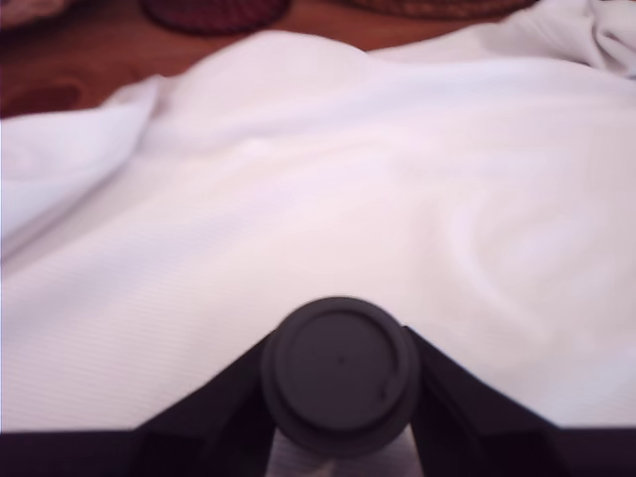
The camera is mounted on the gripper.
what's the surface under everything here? reddish-brown, looks like wood
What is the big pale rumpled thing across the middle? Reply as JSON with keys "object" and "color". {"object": "cloth", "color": "white"}
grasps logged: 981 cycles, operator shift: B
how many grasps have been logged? 981 cycles
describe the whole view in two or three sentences A rumpled white cloth fills most of the frame, spread over a reddish-brown surface. At the bottom centre there's a dark round object with a flat, rimmed face, with dark gripper parts on either side of it. Parts of a dark red round item and a brown one show at the top edge.
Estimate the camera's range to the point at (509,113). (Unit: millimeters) 214 mm
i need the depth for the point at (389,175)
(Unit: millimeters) 183 mm
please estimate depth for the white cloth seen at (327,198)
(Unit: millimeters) 172 mm
